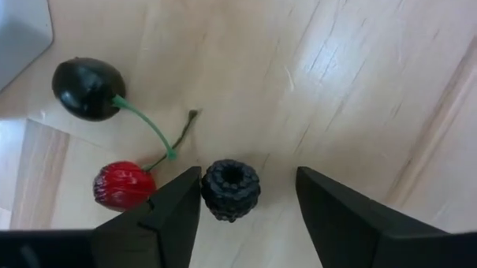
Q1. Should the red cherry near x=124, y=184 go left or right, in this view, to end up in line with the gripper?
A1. right

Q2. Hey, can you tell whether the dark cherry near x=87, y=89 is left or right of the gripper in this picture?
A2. left

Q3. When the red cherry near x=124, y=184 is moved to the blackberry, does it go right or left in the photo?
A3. right

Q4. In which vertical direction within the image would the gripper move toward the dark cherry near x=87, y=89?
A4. up

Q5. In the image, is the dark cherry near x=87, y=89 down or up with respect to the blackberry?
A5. up

